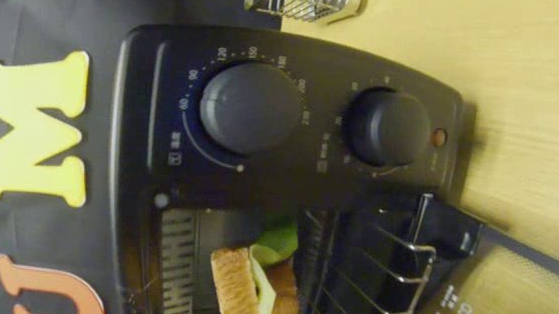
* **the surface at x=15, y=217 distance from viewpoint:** 50.0 cm
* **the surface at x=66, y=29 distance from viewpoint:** 49.1 cm
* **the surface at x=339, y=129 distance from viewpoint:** 12.7 cm
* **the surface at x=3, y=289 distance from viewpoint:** 48.1 cm
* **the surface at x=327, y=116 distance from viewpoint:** 12.4 cm
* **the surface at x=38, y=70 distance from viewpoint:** 49.3 cm
